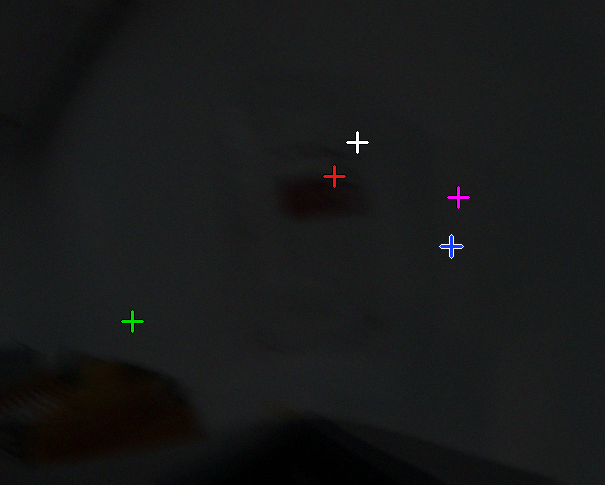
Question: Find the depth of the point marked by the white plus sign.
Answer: Around 0.521 meters.

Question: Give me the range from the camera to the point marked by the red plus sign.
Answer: Around 0.495 meters.

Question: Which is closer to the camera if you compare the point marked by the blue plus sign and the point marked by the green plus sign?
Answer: The point marked by the blue plus sign.

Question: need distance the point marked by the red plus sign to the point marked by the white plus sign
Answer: Around 0.088 meters.

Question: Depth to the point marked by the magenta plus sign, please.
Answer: Around 0.626 meters.

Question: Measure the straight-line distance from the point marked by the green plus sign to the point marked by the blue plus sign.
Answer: Around 1.501 meters.

